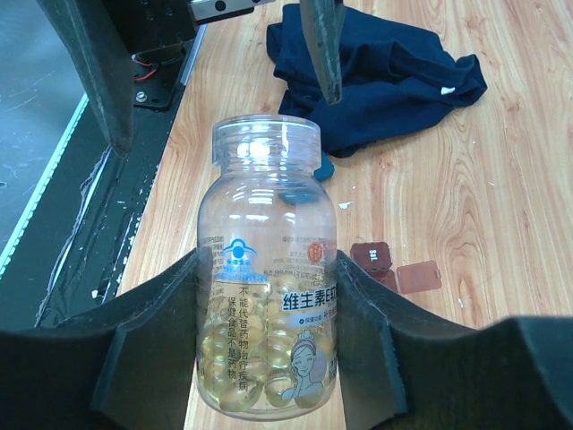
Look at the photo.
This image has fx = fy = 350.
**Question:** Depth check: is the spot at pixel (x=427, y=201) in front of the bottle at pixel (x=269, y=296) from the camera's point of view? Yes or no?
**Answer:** no

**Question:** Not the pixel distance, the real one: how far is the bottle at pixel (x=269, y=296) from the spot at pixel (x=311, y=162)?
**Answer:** 1.7 inches

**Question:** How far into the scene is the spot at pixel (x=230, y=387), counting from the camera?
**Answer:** 4.1 inches

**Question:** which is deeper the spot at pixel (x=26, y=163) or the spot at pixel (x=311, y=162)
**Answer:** the spot at pixel (x=26, y=163)

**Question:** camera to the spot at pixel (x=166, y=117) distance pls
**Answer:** 17.7 inches

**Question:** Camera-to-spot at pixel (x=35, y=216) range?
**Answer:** 14.9 inches

